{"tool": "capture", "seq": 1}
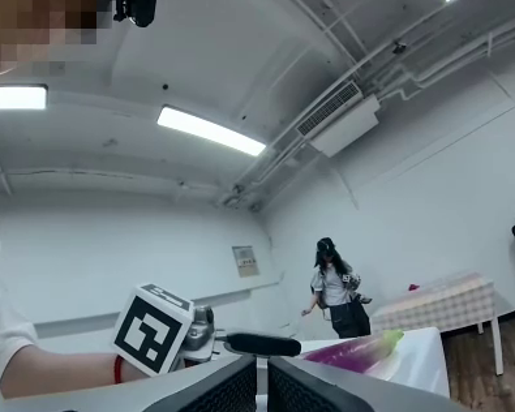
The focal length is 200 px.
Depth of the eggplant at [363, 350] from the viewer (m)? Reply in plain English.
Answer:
The eggplant at [363, 350] is at a depth of 0.17 m.
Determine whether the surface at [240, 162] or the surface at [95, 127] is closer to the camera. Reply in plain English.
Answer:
Of the surface at [95, 127] and the surface at [240, 162], the one nearer the lens is the surface at [95, 127].
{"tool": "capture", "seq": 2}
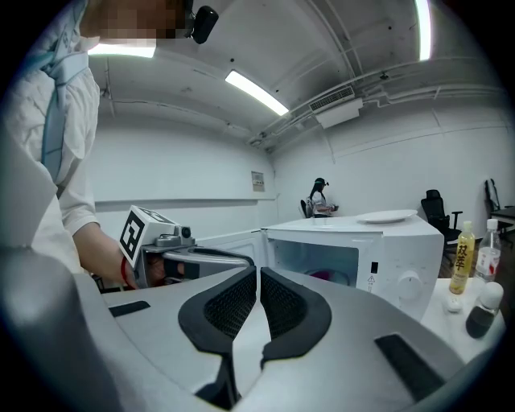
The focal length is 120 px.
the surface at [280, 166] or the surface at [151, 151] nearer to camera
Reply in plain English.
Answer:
Of the surface at [280, 166] and the surface at [151, 151], the one in front from the camera's view is the surface at [151, 151].
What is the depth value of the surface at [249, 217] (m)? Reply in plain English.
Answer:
Relative to the camera, the surface at [249, 217] sits at a depth of 3.07 m.
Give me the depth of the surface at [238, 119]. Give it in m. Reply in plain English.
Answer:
The range from the camera to the surface at [238, 119] is 2.44 m.
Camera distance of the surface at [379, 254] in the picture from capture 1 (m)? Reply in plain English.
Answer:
Measured from the camera, the surface at [379, 254] in the picture from capture 1 is 2.37 m away.
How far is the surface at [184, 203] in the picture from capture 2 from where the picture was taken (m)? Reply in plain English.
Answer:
The surface at [184, 203] in the picture from capture 2 is at a depth of 2.13 m.
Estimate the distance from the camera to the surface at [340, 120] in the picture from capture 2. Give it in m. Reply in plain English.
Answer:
The surface at [340, 120] in the picture from capture 2 has a depth from the camera of 2.02 m.
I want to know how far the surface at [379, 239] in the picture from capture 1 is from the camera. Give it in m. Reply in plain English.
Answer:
The surface at [379, 239] in the picture from capture 1 appears at a camera distance of 2.43 m.
